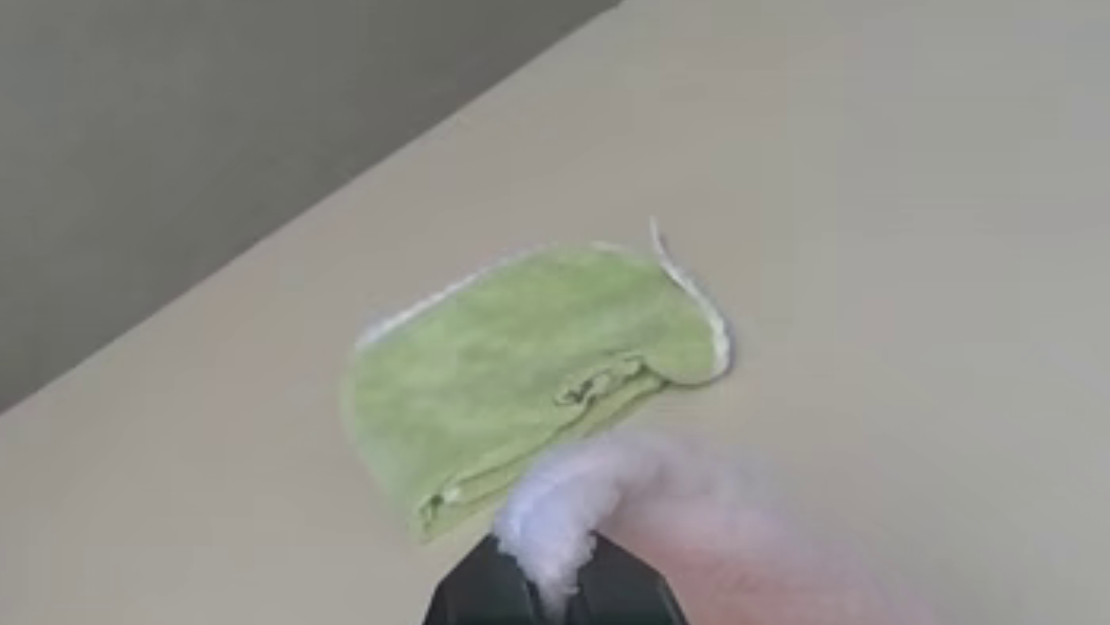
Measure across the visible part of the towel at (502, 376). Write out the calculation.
Real span ~ 17.2 cm
Opposite edges: (361, 456), (682, 275)
Span in the image = sqrt((682 - 361)**2 + (456 - 275)**2) = 369 px
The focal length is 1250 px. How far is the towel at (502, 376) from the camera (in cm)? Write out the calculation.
Distance from the camera = focal length * real span / span in the image = 1250 * 17.2 / 369 = 58.3 cm
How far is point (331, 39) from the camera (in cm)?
112.7
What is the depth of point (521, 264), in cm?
61.6
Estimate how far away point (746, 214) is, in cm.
59.3
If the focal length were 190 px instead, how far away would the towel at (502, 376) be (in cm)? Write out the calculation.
Distance from the camera = focal length * real span / span in the image = 190 * 17.2 / 369 = 8.9 cm
